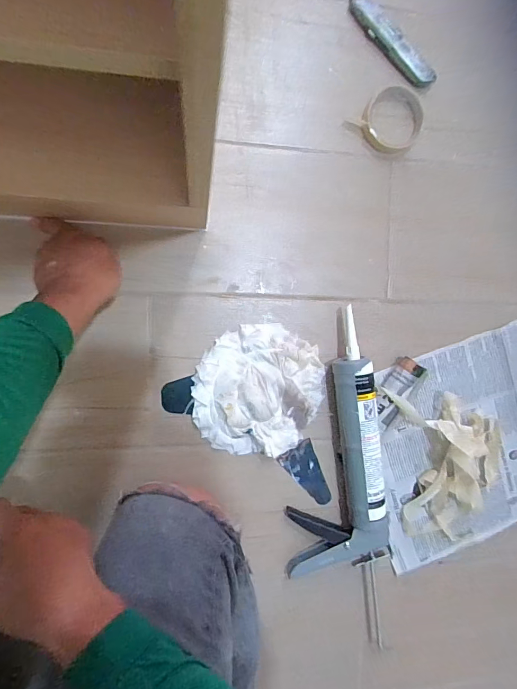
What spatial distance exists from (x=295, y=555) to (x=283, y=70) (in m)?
0.677

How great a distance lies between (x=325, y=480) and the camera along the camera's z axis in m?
0.577

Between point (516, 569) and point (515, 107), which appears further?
point (516, 569)

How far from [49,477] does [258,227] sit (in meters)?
0.425

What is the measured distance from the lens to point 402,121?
54.3cm

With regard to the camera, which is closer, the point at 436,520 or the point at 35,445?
the point at 35,445

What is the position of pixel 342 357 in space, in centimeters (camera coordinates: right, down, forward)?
(11.9, 1.8, 55.1)

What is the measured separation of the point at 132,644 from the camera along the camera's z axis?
334 mm

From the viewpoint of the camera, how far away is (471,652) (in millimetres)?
776

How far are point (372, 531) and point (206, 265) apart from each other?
0.430 m

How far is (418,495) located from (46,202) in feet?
2.191

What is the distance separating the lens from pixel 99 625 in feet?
1.092

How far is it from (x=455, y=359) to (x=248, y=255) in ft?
1.159

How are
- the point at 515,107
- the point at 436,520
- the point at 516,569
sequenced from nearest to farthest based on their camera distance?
the point at 515,107 → the point at 436,520 → the point at 516,569

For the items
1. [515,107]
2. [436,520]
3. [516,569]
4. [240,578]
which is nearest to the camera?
[240,578]

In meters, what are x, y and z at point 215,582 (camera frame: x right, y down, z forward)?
(-0.044, 0.246, 0.412)

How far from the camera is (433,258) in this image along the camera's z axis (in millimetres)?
599

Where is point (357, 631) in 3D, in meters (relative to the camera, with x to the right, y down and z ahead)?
(0.151, 0.437, 0.600)

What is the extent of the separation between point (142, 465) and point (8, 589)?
8.39 inches

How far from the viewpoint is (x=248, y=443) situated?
0.543 m

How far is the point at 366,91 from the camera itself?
53.8cm

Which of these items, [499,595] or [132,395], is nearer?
[132,395]

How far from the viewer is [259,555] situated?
0.567m
